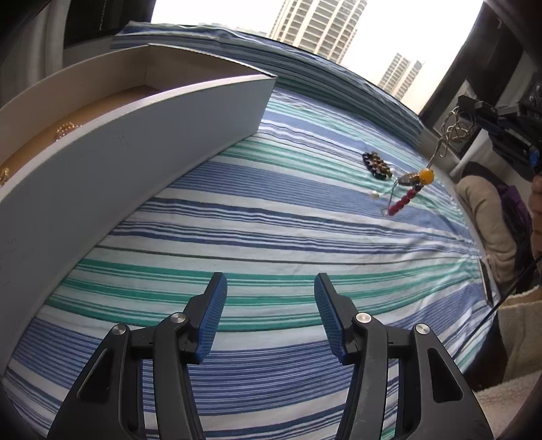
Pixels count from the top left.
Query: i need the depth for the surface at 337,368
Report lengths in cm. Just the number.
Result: 14.0
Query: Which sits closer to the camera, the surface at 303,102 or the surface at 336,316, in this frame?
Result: surface at 336,316
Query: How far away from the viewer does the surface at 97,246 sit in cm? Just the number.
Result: 13.2
